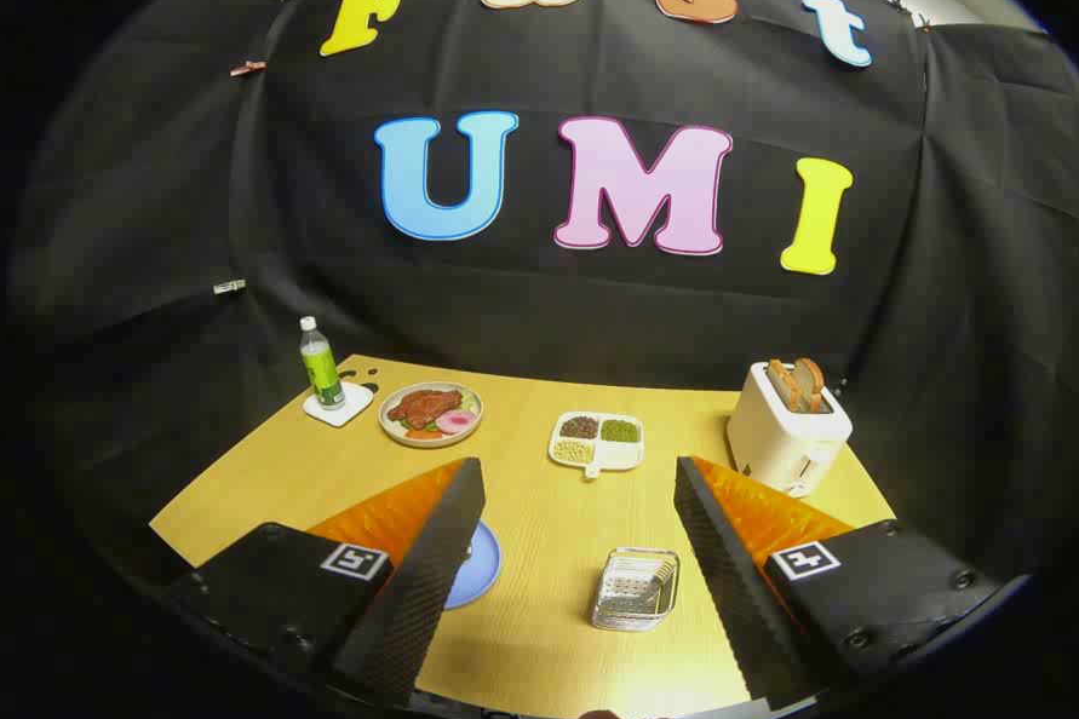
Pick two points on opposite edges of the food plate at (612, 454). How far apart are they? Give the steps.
Real size ≈ 16.2 cm
Opposite edges: (547, 445), (643, 445)
Size in the image = 643 − 547 = 96 px
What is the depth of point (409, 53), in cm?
64.9
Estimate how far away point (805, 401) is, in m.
0.502
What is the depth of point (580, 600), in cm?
33.4
